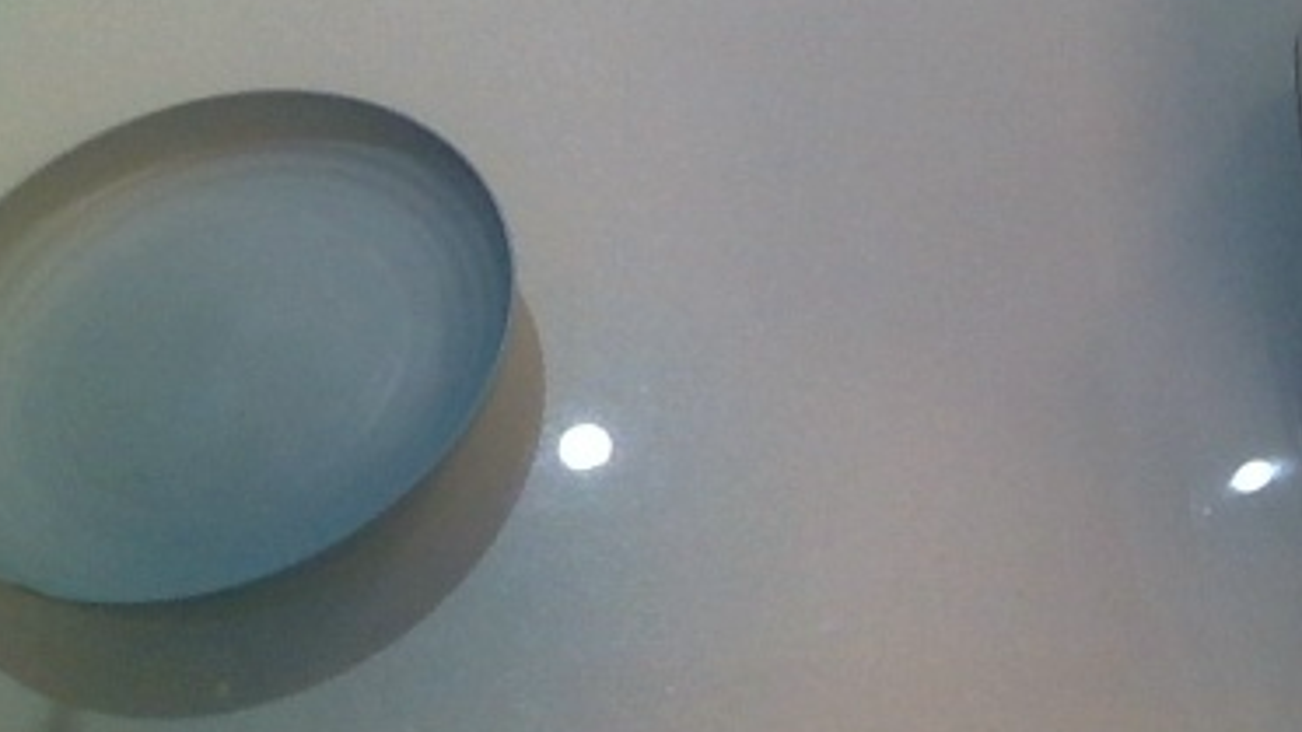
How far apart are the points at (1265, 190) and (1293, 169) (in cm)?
2.7
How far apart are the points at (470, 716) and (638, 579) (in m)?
0.064
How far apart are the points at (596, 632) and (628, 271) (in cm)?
12.7
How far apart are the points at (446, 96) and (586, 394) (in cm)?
16.4
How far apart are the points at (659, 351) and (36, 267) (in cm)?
22.5
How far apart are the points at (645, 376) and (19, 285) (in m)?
0.225
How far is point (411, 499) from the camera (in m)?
0.427
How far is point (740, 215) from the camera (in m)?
0.525
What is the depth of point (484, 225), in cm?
49.3
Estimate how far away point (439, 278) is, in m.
0.494
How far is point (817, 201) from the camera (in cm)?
53.1
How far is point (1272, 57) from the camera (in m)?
0.567
